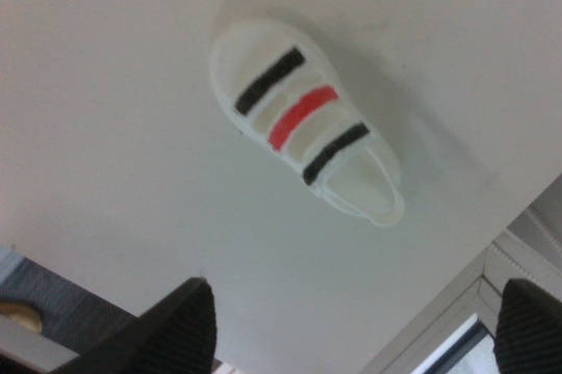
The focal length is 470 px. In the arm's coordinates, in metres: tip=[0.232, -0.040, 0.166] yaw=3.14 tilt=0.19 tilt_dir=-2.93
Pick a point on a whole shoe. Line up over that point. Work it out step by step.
Whole shoe: pixel (303, 131)
Going straight down, the gripper lands at: (302, 179)
Offset right in the image: about 0.001 m
Offset up in the image: about 0.023 m
Image right, in the arm's axes = (cos(yaw), sin(yaw)) = (cos(3.14), sin(3.14)) = (-1.000, 0.002)
Image up, in the arm's axes = (-sin(yaw), cos(yaw)) = (-0.002, -1.000)
Move = offset right * image right + offset up * image up = 0.001 * (-1.000, 0.002) + 0.023 * (-0.002, -1.000) = (-0.001, -0.023) m
New position = tip + move = (0.232, -0.040) + (-0.001, -0.023) = (0.231, -0.063) m
Length of the move = sqrt((-0.001)^2 + (-0.023)^2) = 0.023 m
Lined up already (within 0.02 m)? 0.023 >= 0.02, so no
